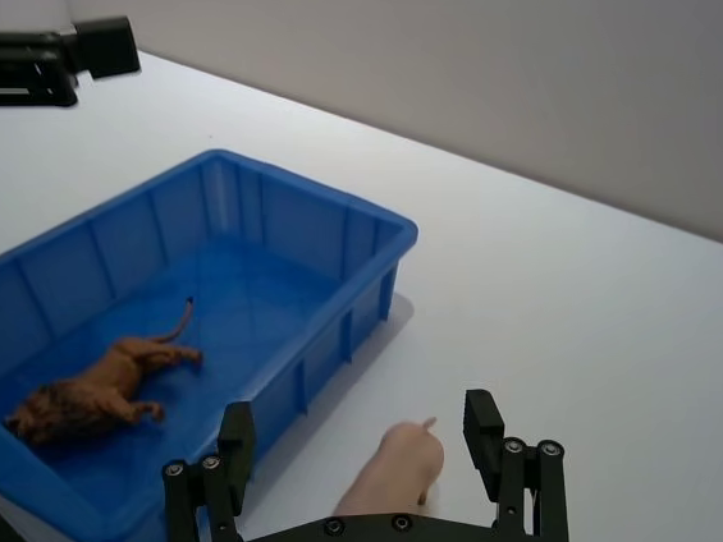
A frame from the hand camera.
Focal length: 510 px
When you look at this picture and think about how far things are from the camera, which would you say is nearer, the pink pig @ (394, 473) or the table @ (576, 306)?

the pink pig

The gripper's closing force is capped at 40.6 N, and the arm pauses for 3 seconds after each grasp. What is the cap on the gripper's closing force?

40.6 N

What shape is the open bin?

Rectangular with rounded corners

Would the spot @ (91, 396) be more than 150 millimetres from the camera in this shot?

yes

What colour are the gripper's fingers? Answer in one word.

Black

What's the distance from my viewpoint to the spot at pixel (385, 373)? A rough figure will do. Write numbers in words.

three hundred twenty-one millimetres

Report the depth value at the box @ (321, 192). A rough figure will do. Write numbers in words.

three hundred forty-nine millimetres

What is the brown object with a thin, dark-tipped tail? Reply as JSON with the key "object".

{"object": "toy lion"}

